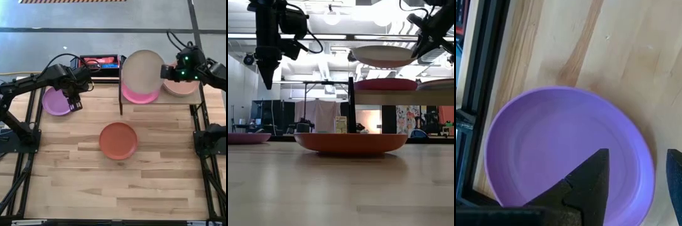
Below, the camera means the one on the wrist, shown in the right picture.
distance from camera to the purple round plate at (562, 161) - 29.5 centimeters
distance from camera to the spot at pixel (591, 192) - 6.6 centimeters
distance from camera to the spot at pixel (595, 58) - 25.2 centimeters
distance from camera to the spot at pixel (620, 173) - 26.9 centimeters
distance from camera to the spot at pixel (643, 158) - 24.3 centimeters
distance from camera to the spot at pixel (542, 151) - 30.2 centimeters
